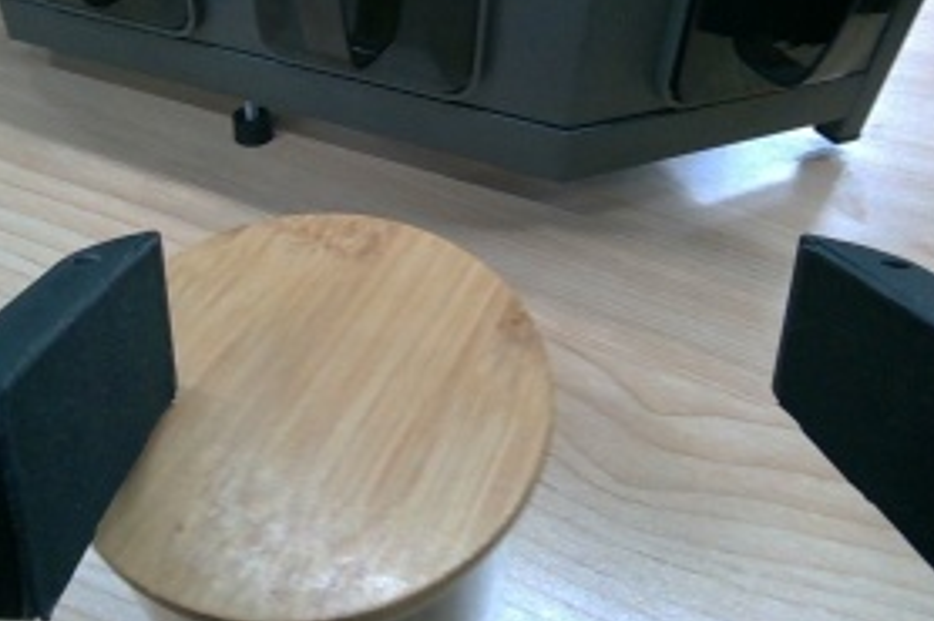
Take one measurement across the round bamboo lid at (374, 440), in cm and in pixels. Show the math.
Actual span ≈ 4.6 cm
Opposite edges: (180, 391), (532, 481)
Span in pixels = √((532 - 180)² + (481 - 391)²) = 363 px
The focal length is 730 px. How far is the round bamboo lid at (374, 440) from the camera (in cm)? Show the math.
Distance = focal length × actual span / span in pixels = 730 × 4.6 / 363 = 9.3 cm
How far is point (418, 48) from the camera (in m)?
0.229
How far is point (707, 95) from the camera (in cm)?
23.1
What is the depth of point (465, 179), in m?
0.276
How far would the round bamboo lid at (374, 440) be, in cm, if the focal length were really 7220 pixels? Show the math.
Distance = focal length × actual span / span in pixels = 7220 × 4.6 / 363 = 91.5 cm
